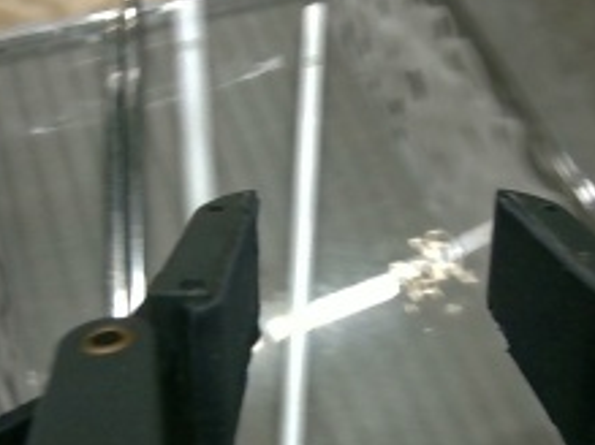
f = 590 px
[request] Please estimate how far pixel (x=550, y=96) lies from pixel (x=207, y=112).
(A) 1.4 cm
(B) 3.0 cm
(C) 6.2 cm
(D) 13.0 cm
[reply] (D) 13.0 cm
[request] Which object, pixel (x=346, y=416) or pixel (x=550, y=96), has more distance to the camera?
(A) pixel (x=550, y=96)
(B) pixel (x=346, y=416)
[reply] (A) pixel (x=550, y=96)
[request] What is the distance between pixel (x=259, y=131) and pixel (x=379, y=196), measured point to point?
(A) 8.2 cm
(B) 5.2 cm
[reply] (B) 5.2 cm
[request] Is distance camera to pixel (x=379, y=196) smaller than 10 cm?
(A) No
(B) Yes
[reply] (A) No
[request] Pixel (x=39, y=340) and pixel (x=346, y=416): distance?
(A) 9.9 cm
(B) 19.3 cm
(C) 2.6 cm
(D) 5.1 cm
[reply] (A) 9.9 cm
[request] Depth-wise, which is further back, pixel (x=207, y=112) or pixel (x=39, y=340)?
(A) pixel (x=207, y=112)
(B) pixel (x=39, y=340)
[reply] (A) pixel (x=207, y=112)
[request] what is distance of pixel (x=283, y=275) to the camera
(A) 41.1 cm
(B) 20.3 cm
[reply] (B) 20.3 cm
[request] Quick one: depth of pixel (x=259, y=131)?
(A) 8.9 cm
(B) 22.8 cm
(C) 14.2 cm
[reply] (B) 22.8 cm
